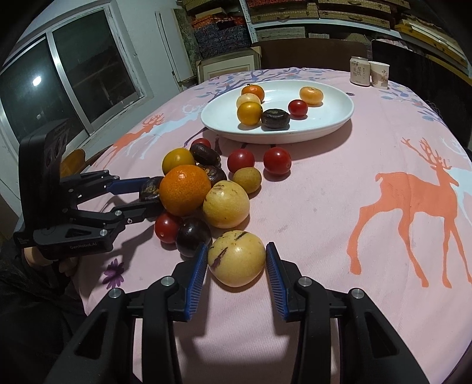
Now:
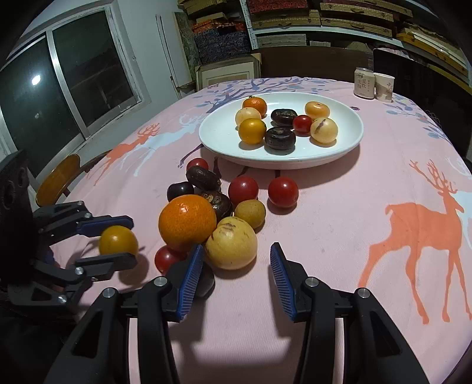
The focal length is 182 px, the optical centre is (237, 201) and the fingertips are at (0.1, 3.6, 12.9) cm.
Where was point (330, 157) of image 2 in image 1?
[320, 130]
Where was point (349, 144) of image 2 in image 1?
[339, 119]
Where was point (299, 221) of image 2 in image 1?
[293, 186]
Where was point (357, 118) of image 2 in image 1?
[348, 98]
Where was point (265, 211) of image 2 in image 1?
[261, 177]
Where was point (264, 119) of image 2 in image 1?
[261, 104]
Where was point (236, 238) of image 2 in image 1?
[226, 195]
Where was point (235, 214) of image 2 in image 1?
[232, 179]
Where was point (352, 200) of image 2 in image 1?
[342, 168]
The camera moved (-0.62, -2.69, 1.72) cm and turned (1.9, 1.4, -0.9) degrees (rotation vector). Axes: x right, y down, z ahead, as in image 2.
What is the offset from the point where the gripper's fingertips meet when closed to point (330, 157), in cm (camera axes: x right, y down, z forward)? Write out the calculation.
Same point in image 1: (320, 130)
Lens distortion: too large to triangulate
Estimated depth ≈ 16.8 cm
Right of the camera ≈ 9.7 cm
Down from the camera ≈ -4.5 cm
From the fingertips = (right, down, depth) - fingertips = (9.7, -4.5, 16.8) - (0.1, 3.6, 12.9) = (9.6, -8.1, 3.9) cm
Would the fingertips close on that exact spot? no
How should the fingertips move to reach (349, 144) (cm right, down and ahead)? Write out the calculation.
Same point in image 1: (339, 119)
Lens distortion: large, but it mostly cancels out here
Corrected for the turn = (339, 119) rotated by (-1.9, -1.4, 0.9) degrees = (333, 129)
Disparity in x = 333 - 349 = -16 px
Pixels from centre = 333 - 237 = 96 px
Depth = (focal length × move right - pixels from centre × move ahead) / disparity = (182 × (-0.62) - 96 × 1.72) / (-16) = (-112.84 - 165.12) / (-16) = -277.96 / (-16) = 17.4 cm
Right of the camera ≈ 12.9 cm
Down from the camera ≈ -6.5 cm
From the fingertips = (right, down, depth) - fingertips = (12.9, -6.5, 17.4) - (0.1, 3.6, 12.9) = (12.8, -10.1, 4.5) cm
Would the fingertips close on that exact spot? no
